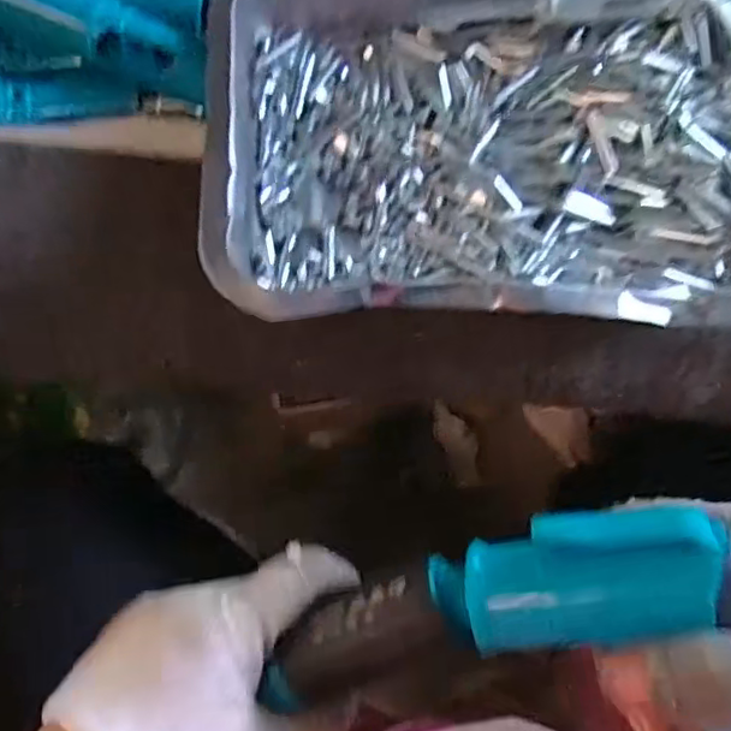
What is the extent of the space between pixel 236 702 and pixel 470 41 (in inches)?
11.85

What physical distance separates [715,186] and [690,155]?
0.061 feet

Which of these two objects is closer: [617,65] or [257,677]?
[257,677]

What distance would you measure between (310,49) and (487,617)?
0.874 feet

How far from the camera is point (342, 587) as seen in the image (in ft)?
0.821

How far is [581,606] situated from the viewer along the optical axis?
0.669 ft

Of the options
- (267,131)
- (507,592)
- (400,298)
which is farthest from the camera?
(267,131)

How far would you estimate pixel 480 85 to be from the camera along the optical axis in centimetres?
34.0

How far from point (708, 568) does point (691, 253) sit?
0.548ft

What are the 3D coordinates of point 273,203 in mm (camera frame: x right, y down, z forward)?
(-40, -71, 317)

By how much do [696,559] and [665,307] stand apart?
0.133 metres

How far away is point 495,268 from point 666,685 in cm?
17.7

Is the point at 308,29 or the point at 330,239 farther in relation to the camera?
the point at 308,29

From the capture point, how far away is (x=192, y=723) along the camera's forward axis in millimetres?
216

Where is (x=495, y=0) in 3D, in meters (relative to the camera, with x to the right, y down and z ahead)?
(0.062, -0.174, 0.355)

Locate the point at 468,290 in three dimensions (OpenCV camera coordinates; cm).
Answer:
(4.3, -3.1, 30.4)

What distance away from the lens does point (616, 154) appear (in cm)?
33.4

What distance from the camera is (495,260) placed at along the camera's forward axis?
1.027 feet

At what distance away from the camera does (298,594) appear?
0.788ft

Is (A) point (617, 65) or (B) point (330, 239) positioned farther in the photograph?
(A) point (617, 65)

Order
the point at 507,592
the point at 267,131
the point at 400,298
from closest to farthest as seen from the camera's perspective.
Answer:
the point at 507,592
the point at 400,298
the point at 267,131

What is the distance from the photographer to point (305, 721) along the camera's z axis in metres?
0.245

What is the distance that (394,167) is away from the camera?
33.2 cm
